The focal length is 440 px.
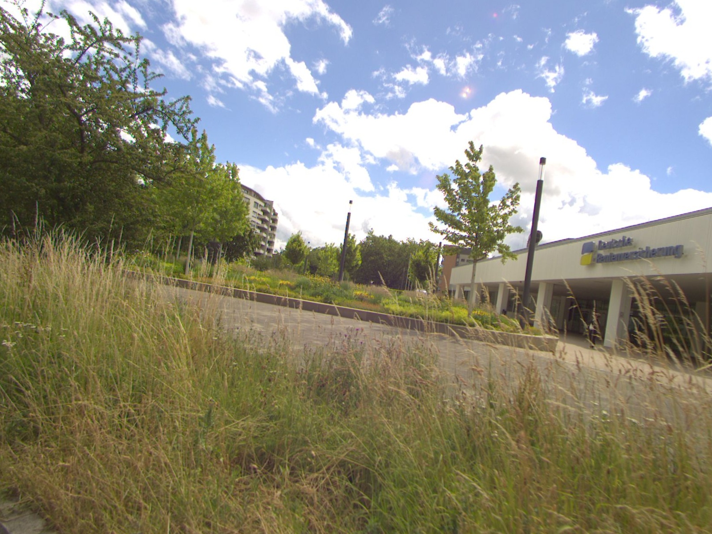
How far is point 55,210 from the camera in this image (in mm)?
10545

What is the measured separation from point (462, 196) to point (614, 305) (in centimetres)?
1428

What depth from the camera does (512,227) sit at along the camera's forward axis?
49.8 feet

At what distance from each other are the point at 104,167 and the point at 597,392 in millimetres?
12102

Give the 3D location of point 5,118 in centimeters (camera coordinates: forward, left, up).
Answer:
(1071, 830, 339)

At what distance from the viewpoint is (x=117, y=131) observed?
12.0 metres

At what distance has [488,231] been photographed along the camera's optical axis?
15019 mm

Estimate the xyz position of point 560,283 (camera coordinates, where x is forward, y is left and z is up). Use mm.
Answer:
(31677, -14908, -1147)

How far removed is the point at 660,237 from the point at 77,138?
72.4ft

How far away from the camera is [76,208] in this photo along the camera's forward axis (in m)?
10.8

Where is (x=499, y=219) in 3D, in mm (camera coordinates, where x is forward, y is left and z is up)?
(15106, -4979, 1589)

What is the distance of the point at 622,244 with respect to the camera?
2149 cm

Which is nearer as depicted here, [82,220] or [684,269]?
[82,220]

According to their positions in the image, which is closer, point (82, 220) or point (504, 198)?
point (82, 220)

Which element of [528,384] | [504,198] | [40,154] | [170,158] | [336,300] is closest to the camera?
[528,384]

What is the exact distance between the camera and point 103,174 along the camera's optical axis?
1090 centimetres

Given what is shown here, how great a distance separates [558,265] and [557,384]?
23561 millimetres

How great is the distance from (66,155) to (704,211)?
21224 mm

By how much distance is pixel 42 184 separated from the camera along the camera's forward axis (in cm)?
995

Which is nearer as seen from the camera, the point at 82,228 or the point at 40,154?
the point at 40,154

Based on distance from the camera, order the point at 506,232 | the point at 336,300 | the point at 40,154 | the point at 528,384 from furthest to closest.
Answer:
the point at 336,300 → the point at 506,232 → the point at 40,154 → the point at 528,384

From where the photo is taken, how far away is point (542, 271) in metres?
31.4

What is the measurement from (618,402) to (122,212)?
12.5 meters
